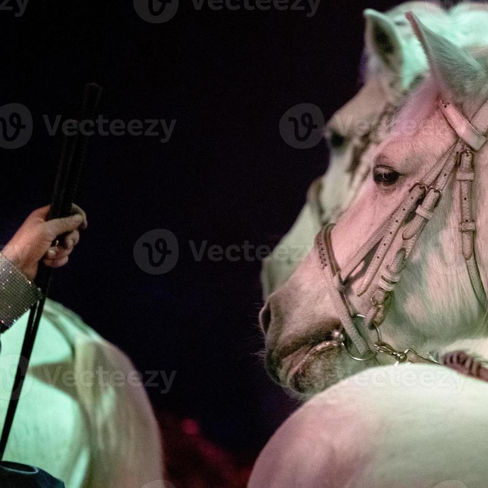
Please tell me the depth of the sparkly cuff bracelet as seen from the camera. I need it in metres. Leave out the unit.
1.15

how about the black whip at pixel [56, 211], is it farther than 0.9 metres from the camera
yes

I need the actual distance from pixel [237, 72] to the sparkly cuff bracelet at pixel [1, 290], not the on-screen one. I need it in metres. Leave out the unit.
0.49

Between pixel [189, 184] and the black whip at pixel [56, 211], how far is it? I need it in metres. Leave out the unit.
0.22

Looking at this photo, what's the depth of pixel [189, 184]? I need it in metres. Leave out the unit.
1.36

